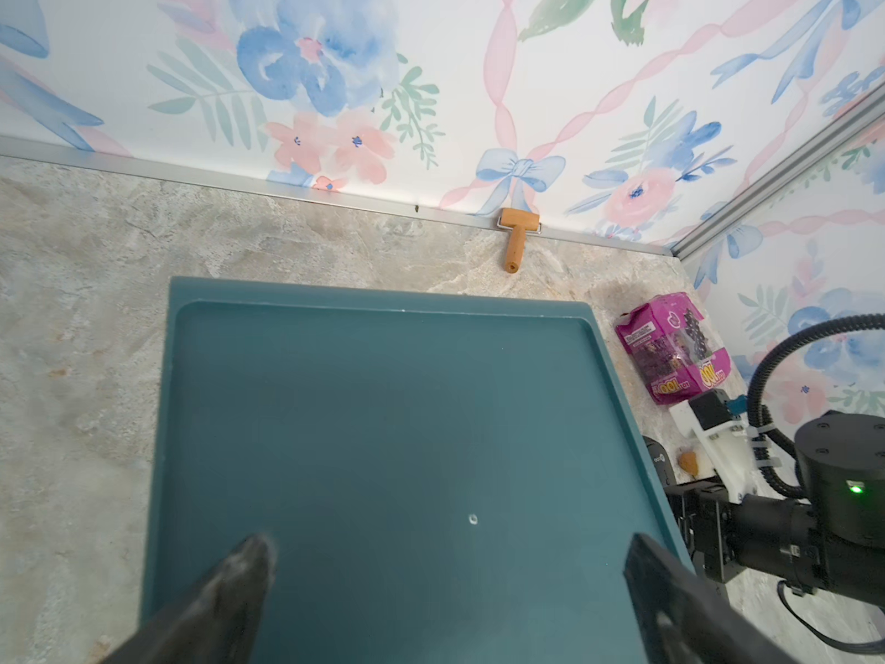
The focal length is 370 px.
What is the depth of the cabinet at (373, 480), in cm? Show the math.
Actual span ≈ 20.1 cm
Opposite edges: (153, 466), (665, 500)
Span in the image = sqrt((665 - 153)^2 + (500 - 466)^2) = 513 px
Distance from the camera = focal length * actual span / span in the image = 370 * 20.1 / 513 = 14.5 cm
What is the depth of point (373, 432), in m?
0.136
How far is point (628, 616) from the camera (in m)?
0.146
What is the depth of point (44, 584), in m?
0.229
